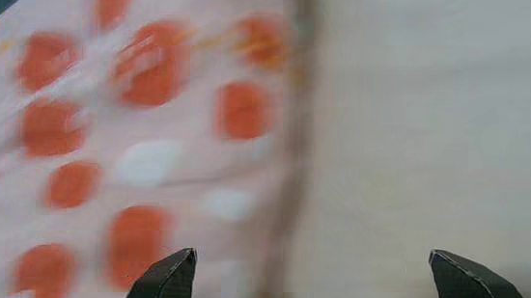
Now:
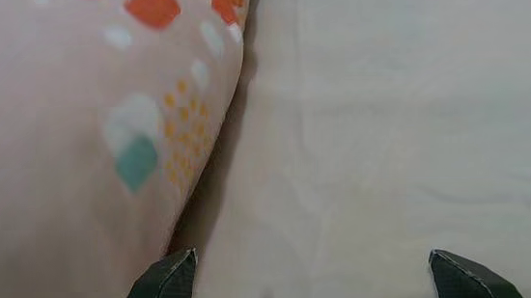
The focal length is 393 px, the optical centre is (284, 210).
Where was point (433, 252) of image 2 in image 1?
on the gripper
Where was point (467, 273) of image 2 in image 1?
on the gripper
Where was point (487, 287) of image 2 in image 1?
on the gripper
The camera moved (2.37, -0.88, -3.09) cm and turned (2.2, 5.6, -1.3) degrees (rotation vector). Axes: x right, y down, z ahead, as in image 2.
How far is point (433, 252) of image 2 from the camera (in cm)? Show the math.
Match in image 1: it moves with the camera, so can't triangulate
Estimated depth ~ 11.1 cm
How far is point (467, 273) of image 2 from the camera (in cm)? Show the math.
Match in image 1: it moves with the camera, so can't triangulate
Estimated depth ~ 9.1 cm
